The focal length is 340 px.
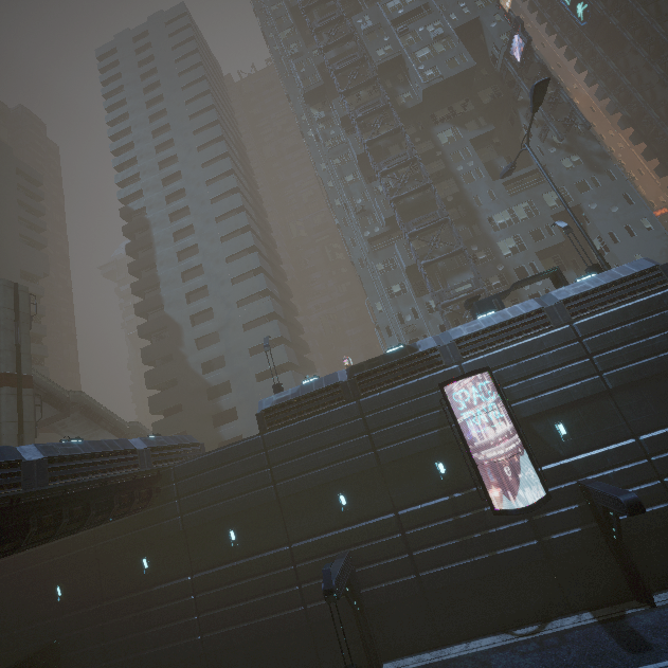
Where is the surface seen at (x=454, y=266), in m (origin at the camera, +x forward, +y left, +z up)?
(33.05, -11.76, 6.59)

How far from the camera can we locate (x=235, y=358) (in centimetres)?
3728

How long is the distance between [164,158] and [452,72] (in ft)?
124

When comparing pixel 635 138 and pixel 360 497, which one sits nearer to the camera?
pixel 360 497

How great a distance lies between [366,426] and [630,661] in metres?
12.7

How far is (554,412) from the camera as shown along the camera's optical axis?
17.1 meters

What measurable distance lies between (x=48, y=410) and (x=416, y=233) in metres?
37.6

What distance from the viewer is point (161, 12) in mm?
56078

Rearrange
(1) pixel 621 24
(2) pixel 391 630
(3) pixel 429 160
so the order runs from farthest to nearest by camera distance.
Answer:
1. (1) pixel 621 24
2. (3) pixel 429 160
3. (2) pixel 391 630

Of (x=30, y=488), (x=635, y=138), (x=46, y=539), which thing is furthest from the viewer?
(x=635, y=138)

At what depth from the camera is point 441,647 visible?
15698 millimetres

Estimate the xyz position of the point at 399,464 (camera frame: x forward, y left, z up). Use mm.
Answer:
(18016, -3500, -6945)

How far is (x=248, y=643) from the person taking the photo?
689 inches

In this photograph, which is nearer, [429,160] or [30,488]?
[30,488]

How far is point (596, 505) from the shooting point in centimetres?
1479

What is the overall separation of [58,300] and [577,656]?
91672 mm

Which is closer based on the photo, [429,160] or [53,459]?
[53,459]

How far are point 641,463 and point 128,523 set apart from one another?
27.4 m

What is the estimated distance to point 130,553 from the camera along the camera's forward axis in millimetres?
19995

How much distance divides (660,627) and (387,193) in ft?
113

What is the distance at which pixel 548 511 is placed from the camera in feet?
52.6

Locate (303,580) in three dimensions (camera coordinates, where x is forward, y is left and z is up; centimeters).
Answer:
(1745, 158, -1276)

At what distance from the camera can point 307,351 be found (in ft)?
155
